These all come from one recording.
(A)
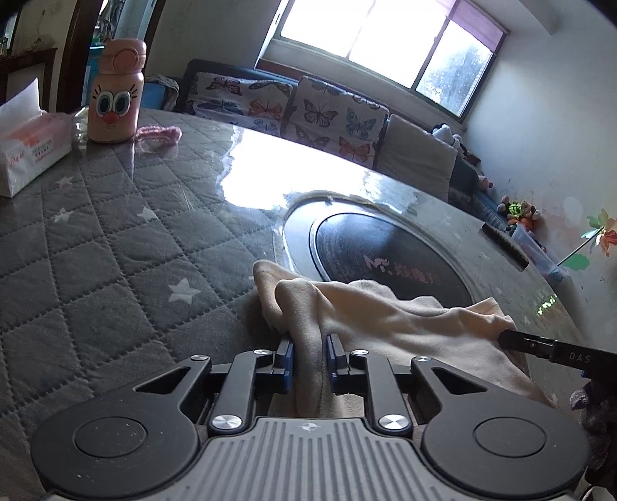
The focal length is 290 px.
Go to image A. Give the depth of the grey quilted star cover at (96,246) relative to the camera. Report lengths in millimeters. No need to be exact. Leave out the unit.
182
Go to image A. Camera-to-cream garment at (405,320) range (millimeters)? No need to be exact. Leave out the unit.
218
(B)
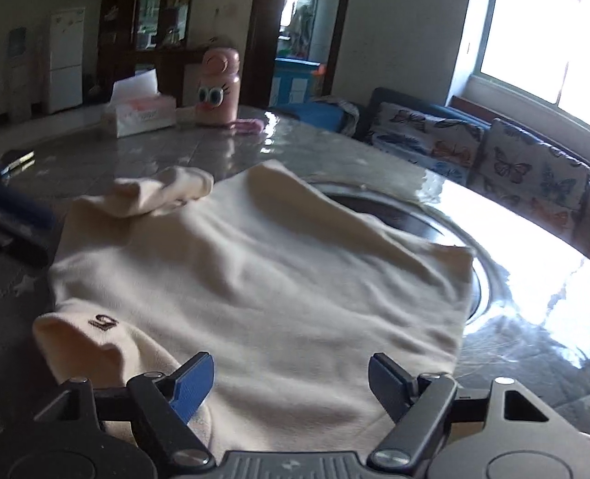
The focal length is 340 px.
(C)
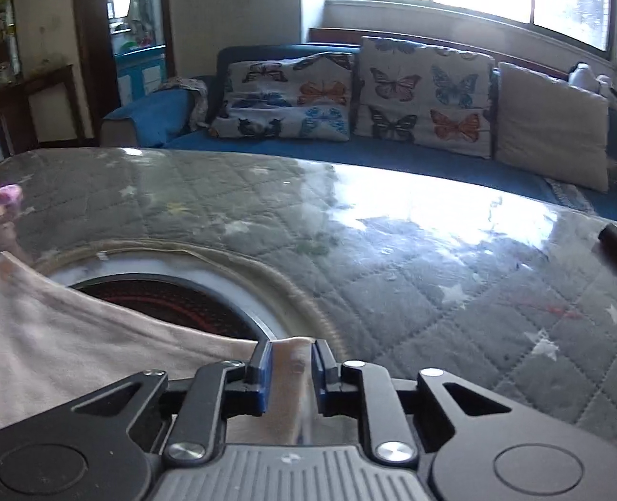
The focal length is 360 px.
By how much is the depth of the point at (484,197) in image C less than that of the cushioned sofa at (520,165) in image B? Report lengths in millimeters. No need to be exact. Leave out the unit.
1088
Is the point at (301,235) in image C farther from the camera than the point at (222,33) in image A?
no
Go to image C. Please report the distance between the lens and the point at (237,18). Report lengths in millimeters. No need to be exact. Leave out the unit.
1611
